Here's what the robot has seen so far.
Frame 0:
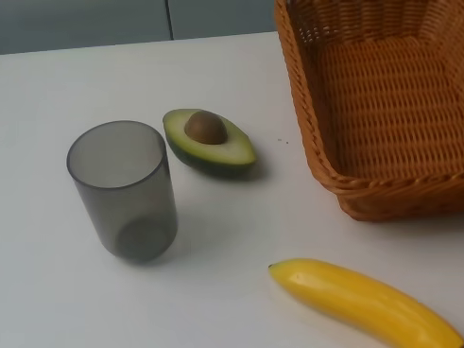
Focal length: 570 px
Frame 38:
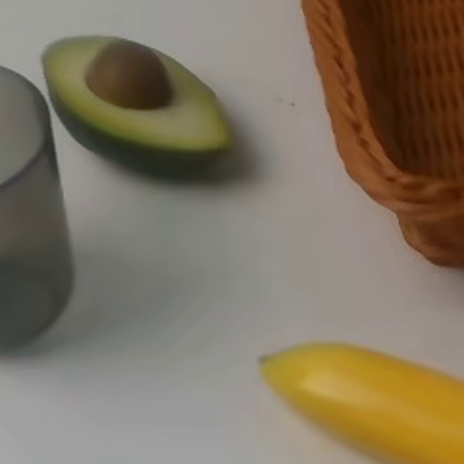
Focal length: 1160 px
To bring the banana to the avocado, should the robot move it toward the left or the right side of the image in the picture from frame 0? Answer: left
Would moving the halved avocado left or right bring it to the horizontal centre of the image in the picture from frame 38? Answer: right
